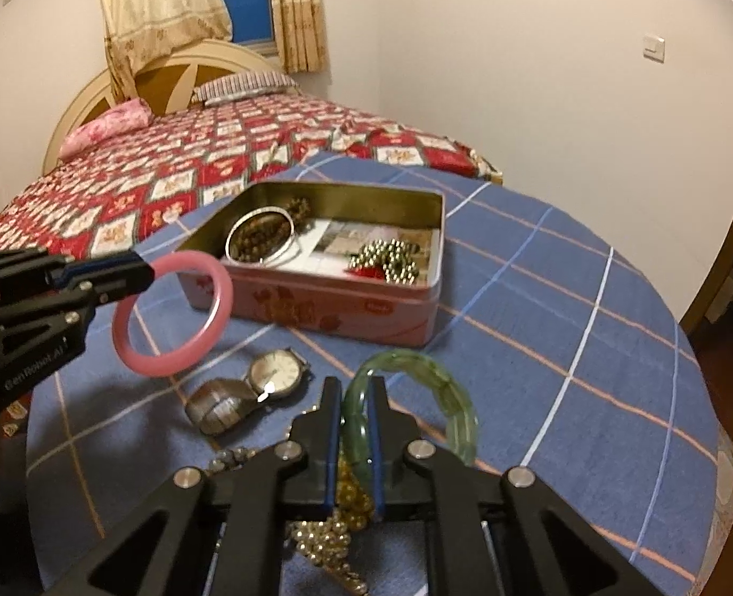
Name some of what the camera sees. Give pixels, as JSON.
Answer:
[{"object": "green bangle", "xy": [458, 410]}, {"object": "pink bangle", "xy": [173, 314]}]

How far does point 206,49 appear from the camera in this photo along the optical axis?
1.457 m

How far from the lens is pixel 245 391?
0.534 ft

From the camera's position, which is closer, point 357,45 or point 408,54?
point 408,54

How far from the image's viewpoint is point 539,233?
314 mm

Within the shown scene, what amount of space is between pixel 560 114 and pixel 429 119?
37.63 inches

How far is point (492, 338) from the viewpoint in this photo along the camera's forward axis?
8.35 inches

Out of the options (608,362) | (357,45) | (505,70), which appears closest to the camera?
(608,362)

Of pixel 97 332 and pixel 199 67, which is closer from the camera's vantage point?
pixel 97 332

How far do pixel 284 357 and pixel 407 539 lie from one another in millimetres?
123

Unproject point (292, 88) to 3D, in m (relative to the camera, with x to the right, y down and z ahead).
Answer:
(-0.426, -1.266, 1.633)

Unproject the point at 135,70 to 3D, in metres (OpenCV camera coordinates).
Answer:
(-1.406, -1.437, 1.263)

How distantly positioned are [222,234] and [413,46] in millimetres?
2057

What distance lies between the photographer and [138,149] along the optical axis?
0.837 m

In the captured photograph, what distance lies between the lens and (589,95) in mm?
839

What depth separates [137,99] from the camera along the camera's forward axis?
4.427 feet

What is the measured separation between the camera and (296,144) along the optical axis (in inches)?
21.13
